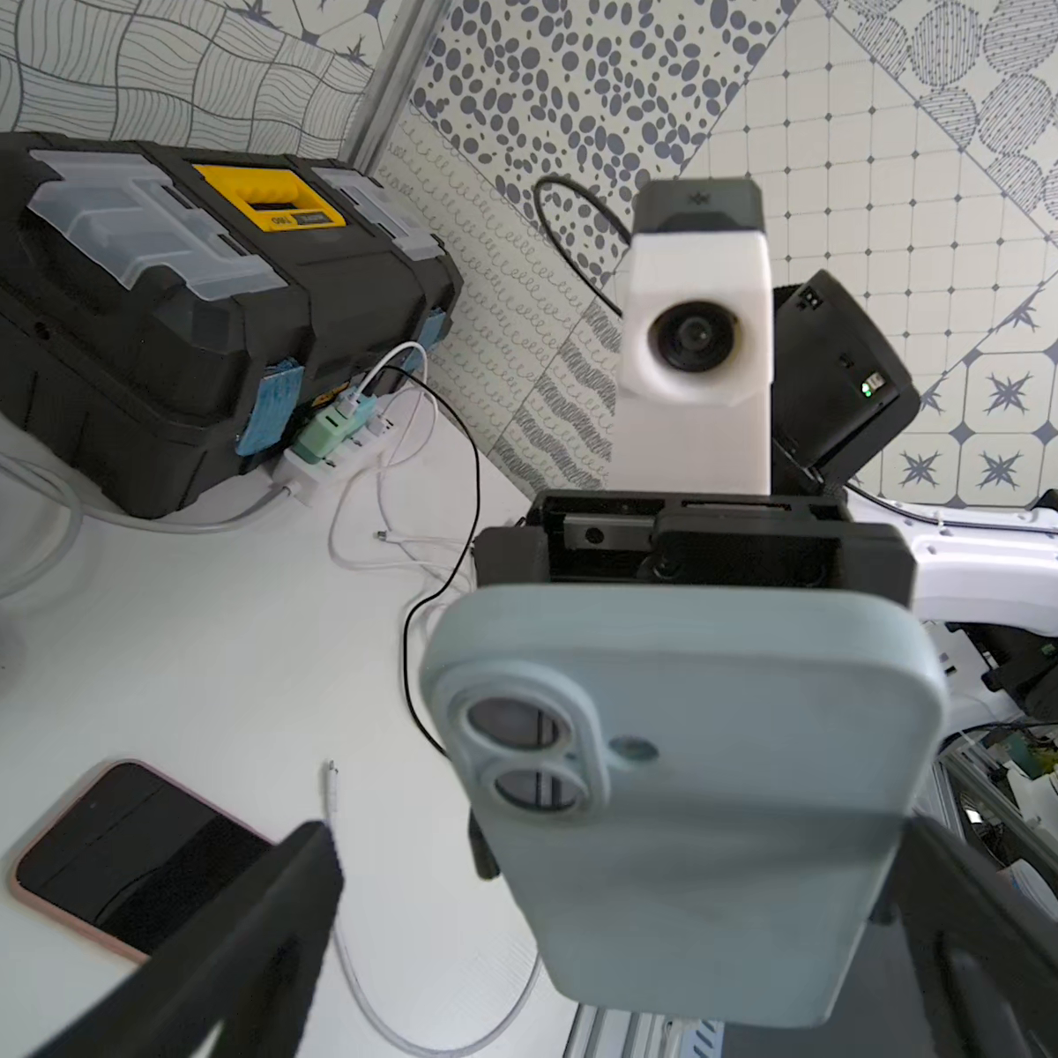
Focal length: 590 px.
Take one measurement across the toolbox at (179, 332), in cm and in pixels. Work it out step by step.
Real span ≈ 28.2 cm
Opposite edges: (163, 514), (197, 150)
Span in the image = √((197 − 163)² + (514 − 150)²) = 366 px
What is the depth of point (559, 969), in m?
0.143
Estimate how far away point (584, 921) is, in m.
0.125
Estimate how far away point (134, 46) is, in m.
0.487
